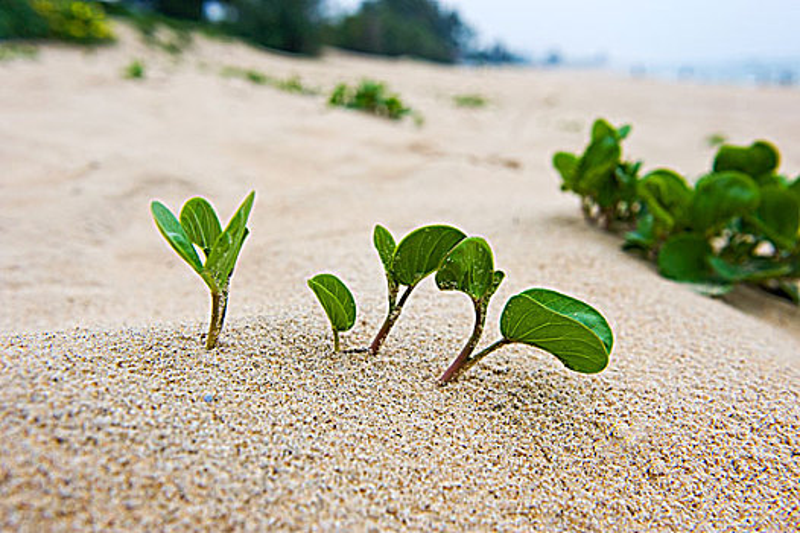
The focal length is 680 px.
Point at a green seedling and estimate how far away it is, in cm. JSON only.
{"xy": [549, 332], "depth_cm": 34.0}
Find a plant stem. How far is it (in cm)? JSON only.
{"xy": [469, 343], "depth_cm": 37.0}
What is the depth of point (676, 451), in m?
0.36
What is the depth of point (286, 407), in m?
0.34
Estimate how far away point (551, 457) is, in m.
0.34
